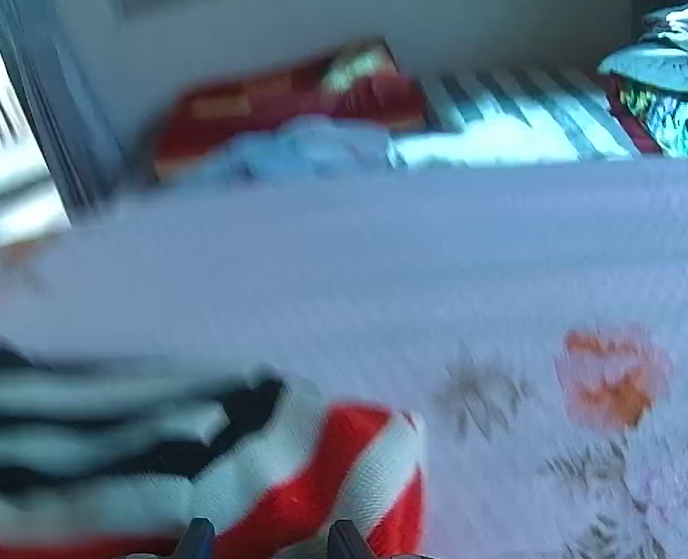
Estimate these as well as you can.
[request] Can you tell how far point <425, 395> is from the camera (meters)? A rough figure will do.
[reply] approximately 0.23 meters
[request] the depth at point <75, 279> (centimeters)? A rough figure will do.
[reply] approximately 36 centimeters
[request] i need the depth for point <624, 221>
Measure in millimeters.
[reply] approximately 312 millimeters
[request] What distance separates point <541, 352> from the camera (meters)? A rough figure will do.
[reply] approximately 0.24 meters
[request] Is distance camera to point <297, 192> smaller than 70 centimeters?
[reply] yes
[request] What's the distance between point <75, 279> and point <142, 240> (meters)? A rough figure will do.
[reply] approximately 0.05 meters
